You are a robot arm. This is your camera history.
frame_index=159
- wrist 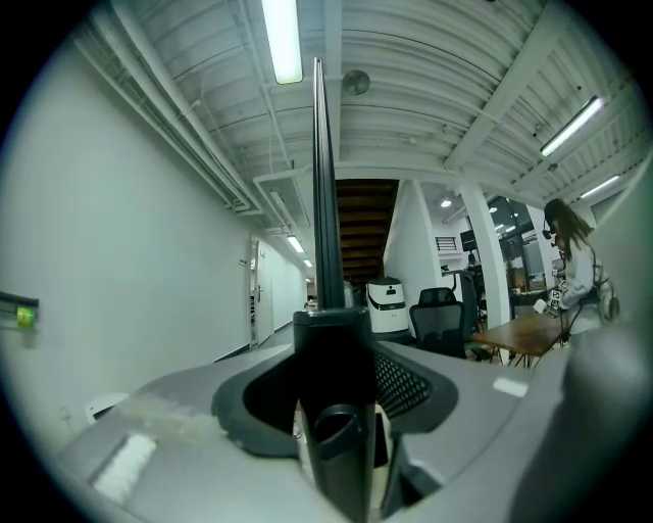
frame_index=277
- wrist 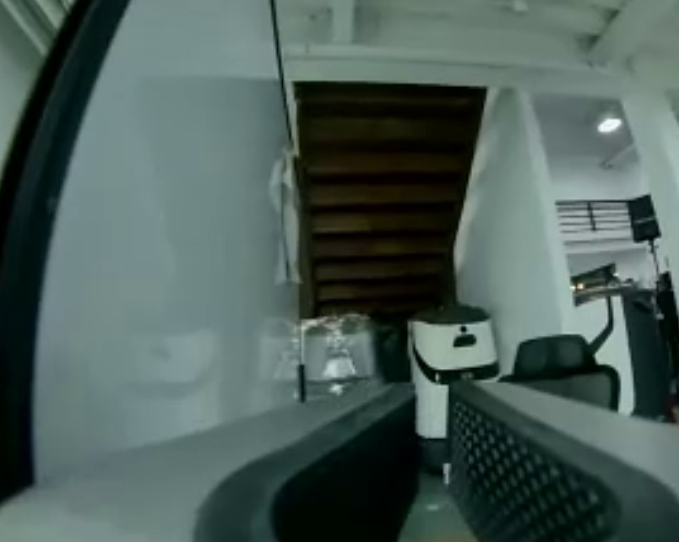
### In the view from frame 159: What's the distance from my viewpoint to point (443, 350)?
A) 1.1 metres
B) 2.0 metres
A

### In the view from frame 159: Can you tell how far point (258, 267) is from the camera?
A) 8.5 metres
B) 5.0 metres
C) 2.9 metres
C

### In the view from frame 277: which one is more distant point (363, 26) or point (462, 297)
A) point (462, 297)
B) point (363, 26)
A

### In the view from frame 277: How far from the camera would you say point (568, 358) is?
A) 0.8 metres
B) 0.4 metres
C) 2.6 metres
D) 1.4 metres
D

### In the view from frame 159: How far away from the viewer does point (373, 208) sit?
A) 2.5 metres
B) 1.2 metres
A

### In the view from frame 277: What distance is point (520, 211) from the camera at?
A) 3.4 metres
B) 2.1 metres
B

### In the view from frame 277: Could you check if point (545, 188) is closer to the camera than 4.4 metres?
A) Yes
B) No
A

